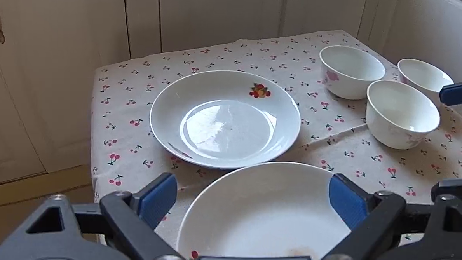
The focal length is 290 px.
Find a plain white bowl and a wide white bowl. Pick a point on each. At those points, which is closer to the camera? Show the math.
Plain white bowl: pixel (422, 75), depth ≈ 46.6 cm
Wide white bowl: pixel (214, 119), depth ≈ 37.6 cm
Depths: 37.6 < 46.6
Closer: wide white bowl
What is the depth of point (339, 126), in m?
0.388
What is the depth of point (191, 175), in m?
0.302
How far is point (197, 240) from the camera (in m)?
0.215
